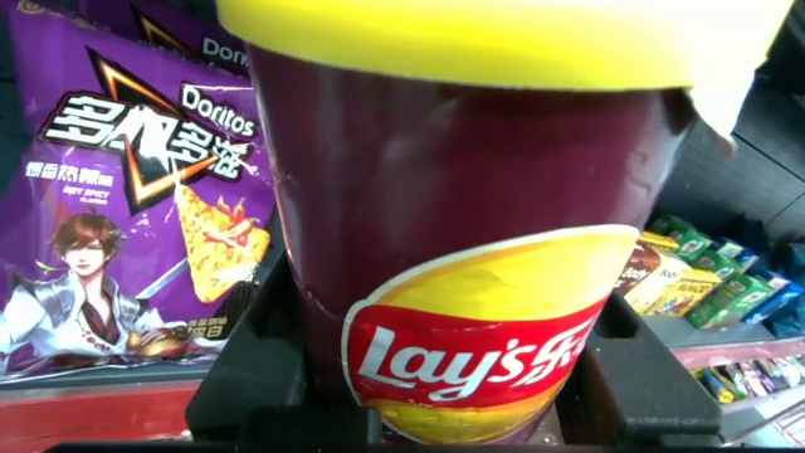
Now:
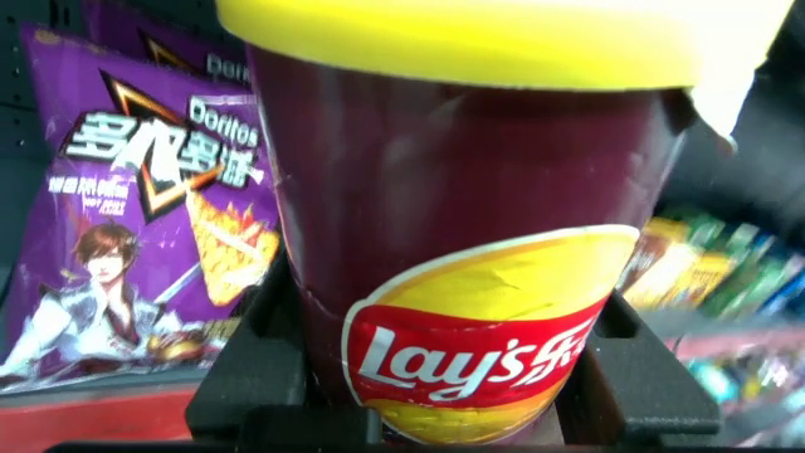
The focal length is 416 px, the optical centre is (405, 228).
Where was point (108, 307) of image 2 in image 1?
[87, 302]
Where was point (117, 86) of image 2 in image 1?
[105, 66]
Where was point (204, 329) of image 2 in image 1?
[188, 326]
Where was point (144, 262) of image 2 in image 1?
[126, 255]
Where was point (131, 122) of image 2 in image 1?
[119, 107]
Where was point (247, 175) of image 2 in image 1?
[240, 166]
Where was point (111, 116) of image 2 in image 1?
[97, 99]
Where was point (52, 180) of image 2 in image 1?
[30, 164]
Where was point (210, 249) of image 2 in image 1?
[198, 245]
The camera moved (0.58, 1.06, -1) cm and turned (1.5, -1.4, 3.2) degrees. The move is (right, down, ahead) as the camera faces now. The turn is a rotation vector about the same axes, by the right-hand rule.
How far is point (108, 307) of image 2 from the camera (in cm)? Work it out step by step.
In image 1: (87, 302)
Lens distortion: small
Corrected for the turn = (87, 302) rotated by (-1.5, 1.4, -3.2) degrees = (106, 329)
Disparity in y = 329 - 307 = 22 px
Pixels from centre = 329 - 228 = 101 px
Depth = (focal length * move down - pixels from centre * move ahead) / disparity = (416 * 1.06 - 101 * (-1)) / 22 = (440.96 - (-101)) / 22 = 541.96 / 22 = 24.6 cm
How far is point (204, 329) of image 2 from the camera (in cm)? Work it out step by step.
In image 1: (188, 326)
Lens distortion: small
Corrected for the turn = (188, 326) rotated by (-1.5, 1.4, -3.2) degrees = (205, 348)
Disparity in y = 348 - 329 = 19 px
Pixels from centre = 348 - 228 = 120 px
Depth = (focal length * move down - pixels from centre * move ahead) / disparity = (416 * 1.06 - 120 * (-1)) / 19 = (440.96 - (-120)) / 19 = 560.96 / 19 = 29.5 cm
